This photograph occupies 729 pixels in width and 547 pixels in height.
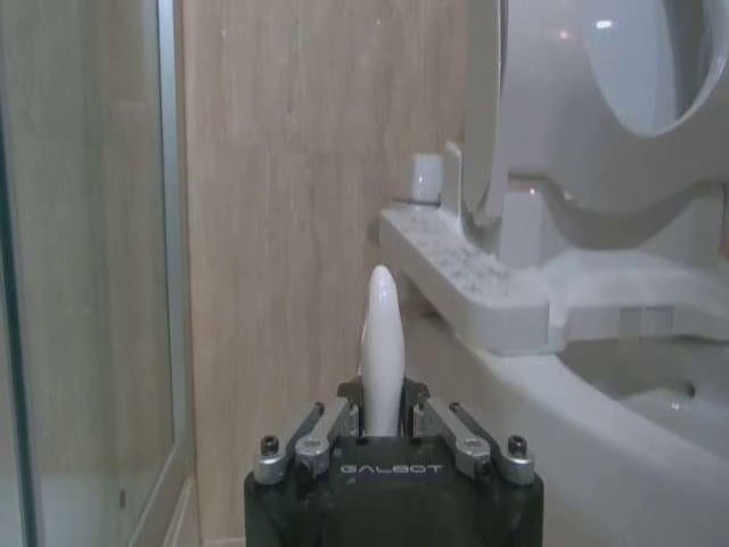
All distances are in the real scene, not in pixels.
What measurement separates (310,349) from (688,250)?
0.613 metres

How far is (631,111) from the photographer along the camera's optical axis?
1.645 feet

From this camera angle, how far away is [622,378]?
0.519m

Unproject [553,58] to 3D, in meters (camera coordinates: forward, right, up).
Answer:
(0.395, 0.200, 0.181)

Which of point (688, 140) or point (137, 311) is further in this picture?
point (137, 311)

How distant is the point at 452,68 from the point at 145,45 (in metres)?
0.515

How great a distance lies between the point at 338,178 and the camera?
70.7 centimetres

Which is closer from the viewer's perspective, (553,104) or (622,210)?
(553,104)

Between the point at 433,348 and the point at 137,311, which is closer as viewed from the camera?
the point at 433,348

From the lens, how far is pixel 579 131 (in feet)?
1.376

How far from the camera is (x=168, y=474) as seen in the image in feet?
2.023

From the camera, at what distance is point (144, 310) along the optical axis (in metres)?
0.587

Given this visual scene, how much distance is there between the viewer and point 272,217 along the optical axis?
2.294 ft

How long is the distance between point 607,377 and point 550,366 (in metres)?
0.208

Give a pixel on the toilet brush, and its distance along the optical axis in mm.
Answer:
(381, 342), 183 mm

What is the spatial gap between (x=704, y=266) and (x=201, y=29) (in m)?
0.789

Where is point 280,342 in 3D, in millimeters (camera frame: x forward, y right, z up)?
(715, -169, -88)

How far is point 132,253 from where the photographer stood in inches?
22.15
